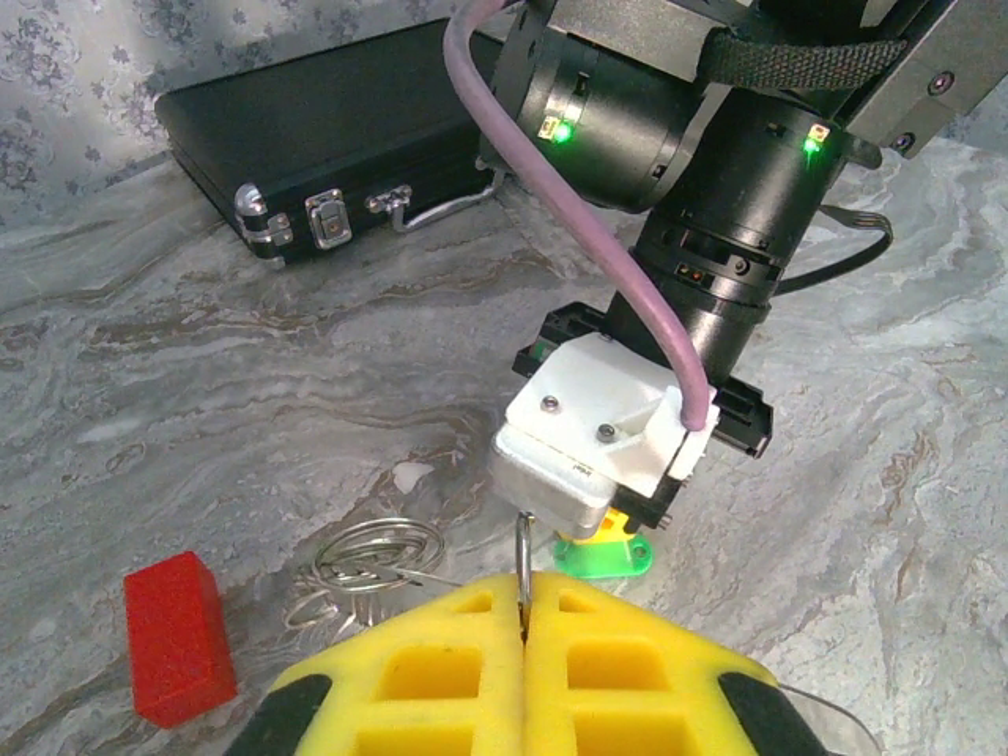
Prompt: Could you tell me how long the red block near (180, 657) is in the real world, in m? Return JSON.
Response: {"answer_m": 0.064}

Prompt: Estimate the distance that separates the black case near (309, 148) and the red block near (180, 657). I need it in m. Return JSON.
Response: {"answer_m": 0.332}

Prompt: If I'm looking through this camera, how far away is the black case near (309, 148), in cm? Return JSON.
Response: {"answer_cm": 43.2}

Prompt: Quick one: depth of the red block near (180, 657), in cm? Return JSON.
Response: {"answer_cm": 24.3}

